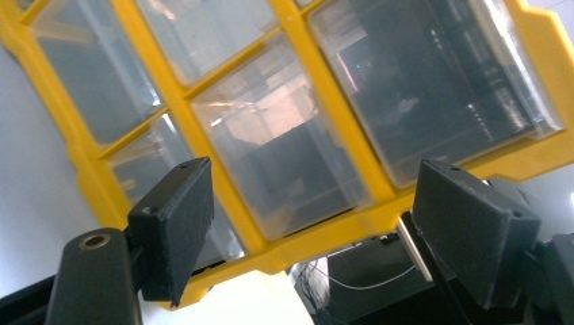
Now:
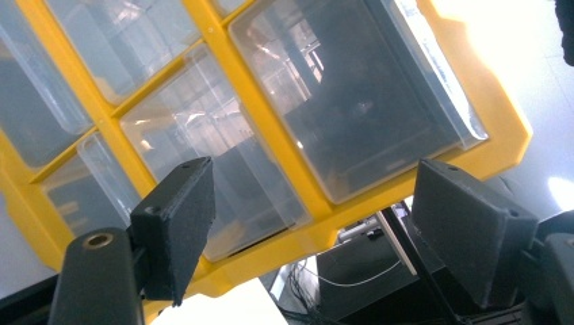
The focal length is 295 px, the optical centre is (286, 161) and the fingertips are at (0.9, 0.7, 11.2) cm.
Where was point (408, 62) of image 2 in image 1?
[484, 54]
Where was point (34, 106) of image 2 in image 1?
[109, 87]
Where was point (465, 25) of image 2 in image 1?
[551, 18]
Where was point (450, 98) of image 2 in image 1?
[529, 89]
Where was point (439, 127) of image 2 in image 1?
[511, 118]
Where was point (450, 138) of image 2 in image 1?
[522, 128]
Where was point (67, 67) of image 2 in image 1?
[145, 50]
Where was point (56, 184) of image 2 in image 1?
[121, 161]
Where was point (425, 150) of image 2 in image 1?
[495, 139]
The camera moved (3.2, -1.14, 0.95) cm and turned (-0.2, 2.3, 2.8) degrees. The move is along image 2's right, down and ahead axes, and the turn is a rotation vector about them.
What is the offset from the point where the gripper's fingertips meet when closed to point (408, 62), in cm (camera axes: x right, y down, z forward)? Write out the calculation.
In image 1: (484, 54)
Lens distortion: small
Without the rotation = (484, 54) rotated by (0.2, -2.3, -2.8) degrees = (462, 47)
Shift in x = 462 − 408 = 54 px
Pixels from centre = 462 − 286 = 176 px
Depth = (focal length × move right − pixels from centre × move ahead) / shift = (295 × 3.2 − 176 × 0.95) / 54 = (944 − 167.2) / 54 = 776.8 / 54 = 14.4 cm
Right of the camera = (x − centre x) × depth / focal length = (408 − 286) × 14.4 / 295 = 6.0 cm
Down from the camera = (y − centre y) × depth / focal length = (62 − 161) × 14.4 / 295 = -4.8 cm
Offset = (right, down, depth) − fingertips = (6.0, -4.8, 14.4) − (0.9, 0.7, 11.2) = (5.1, -5.5, 3.2) cm
Is that point where the fingertips would close? no
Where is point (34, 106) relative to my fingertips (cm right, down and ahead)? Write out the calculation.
In image 1: (109, 87)
Lens distortion: small
Without the rotation = (109, 87) rotated by (0.2, -2.3, -2.8) degrees = (89, 93)
Shift in x = 89 − 34 = 55 px
Pixels from centre = 89 − 286 = -197 px
Depth = (focal length × move right − pixels from centre × move ahead) / shift = (295 × 3.2 − (-197) × 0.95) / 55 = (944 − (-187.15)) / 55 = 1131.15 / 55 = 20.6 cm
Right of the camera ≈ -17.8 cm
Down from the camera ≈ -3.9 cm
Offset = (right, down, depth) − fingertips = (-17.8, -3.9, 20.6) − (0.9, 0.7, 11.2) = (-18.7, -4.6, 9.4) cm
Is that point where the fingertips would close? no
